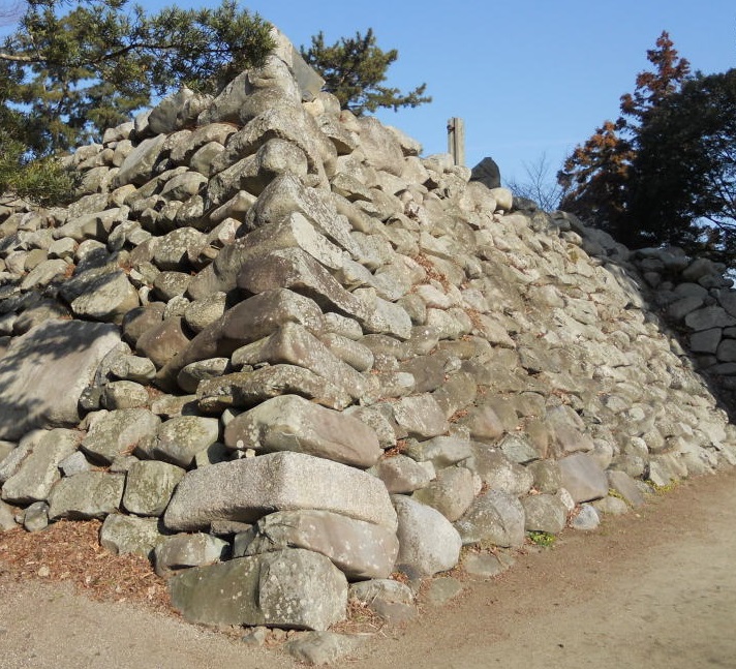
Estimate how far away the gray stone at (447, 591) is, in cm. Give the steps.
Edge pixels: (425, 591), (462, 591)
Physical span ≈ 27.1 cm
Span in pixels = 462 - 425 = 37 px
Focal length ≈ 720 px
Depth = focal length * physical span / span in pixels = 720 * 27.1 / 37 = 527.4 cm
